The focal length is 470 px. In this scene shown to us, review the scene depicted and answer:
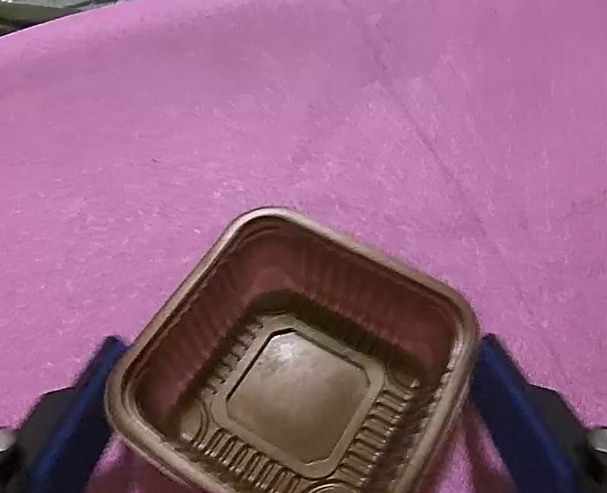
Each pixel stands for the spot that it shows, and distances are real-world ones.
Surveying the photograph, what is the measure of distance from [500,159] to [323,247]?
93 mm

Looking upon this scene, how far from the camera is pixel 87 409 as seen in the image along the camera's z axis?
0.09 meters

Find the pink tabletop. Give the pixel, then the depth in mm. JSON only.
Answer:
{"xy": [222, 115], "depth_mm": 173}

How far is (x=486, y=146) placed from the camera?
17.0 cm

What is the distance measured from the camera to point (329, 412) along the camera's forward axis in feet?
0.36

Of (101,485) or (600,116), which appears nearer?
(101,485)

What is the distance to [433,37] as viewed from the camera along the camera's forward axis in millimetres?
199

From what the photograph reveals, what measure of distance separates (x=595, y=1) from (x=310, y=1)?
0.636 feet

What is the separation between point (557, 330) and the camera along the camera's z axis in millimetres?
130

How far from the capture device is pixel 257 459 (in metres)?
0.10

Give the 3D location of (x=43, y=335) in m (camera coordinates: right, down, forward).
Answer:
(-0.079, 0.028, 0.126)

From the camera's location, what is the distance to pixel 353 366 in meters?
0.12

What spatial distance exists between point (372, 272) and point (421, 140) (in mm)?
79

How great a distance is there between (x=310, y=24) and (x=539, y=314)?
0.15m

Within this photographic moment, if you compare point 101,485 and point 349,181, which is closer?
point 101,485

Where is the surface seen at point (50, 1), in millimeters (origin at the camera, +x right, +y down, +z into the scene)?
(-434, -415, 646)

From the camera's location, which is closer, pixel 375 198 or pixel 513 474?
pixel 513 474

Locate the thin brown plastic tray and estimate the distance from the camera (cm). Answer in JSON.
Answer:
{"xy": [295, 395], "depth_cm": 11.2}

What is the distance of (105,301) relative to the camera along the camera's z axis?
0.436 feet
